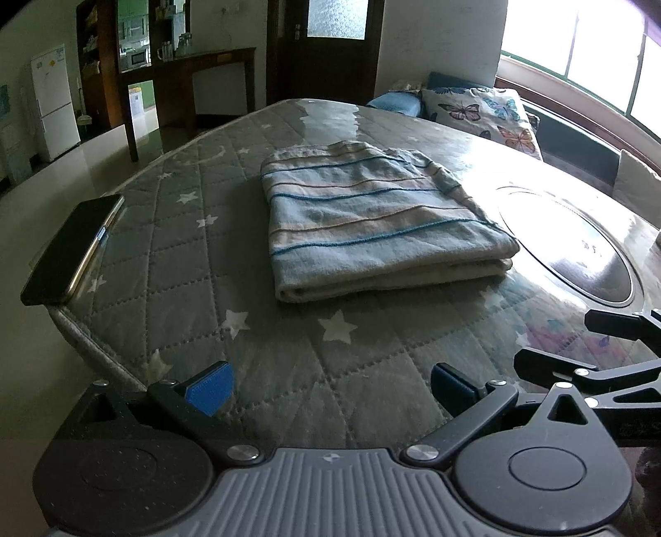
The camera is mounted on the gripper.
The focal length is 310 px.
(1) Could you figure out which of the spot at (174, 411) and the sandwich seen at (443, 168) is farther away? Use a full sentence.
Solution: I'd need a view that shows the sandwich, and this one doesn't.
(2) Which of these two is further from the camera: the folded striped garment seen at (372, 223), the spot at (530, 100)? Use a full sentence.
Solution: Comparing the folded striped garment seen at (372, 223) with the spot at (530, 100), the object at greater depth is the spot at (530, 100).
